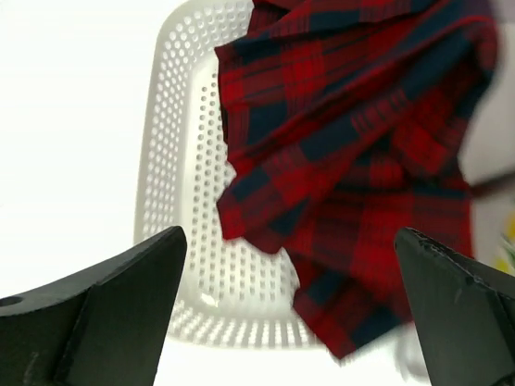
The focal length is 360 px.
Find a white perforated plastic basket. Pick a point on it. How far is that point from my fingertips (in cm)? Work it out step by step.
Where the fingertips would meet: at (293, 236), depth ≈ 14.9 cm
White perforated plastic basket: at (176, 152), depth ≈ 38.6 cm
Forward = object depth - fingertip depth = 38.6 - 14.9 = 23.7 cm
Right of the fingertips ≈ -12.8 cm
Down from the fingertips ≈ -5.9 cm
Total distance = √(forward² + right² + down²) = √(23.7² + (-12.8)² + (-5.9)²) = 27.6 cm
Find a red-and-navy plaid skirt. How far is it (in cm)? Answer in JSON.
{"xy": [353, 152], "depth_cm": 25.0}
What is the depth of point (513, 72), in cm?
44.4
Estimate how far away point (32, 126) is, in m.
0.413
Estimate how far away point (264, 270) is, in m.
0.378
